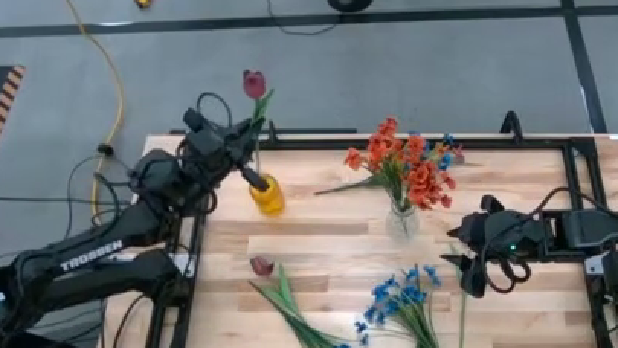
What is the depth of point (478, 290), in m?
0.828
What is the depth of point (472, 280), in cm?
82.1
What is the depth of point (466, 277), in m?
0.825
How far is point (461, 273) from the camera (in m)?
0.834
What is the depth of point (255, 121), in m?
0.841
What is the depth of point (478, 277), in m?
0.829
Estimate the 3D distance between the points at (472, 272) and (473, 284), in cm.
2.1
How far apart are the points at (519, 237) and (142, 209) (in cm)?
60.4
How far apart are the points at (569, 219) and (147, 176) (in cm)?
64.8
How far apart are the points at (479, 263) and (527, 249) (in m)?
0.120
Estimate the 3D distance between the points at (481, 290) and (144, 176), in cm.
57.2
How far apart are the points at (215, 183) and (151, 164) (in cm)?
11.5
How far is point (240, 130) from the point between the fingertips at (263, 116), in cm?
4.7
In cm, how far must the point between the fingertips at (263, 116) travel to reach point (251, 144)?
5.3
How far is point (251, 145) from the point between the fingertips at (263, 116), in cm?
5.5
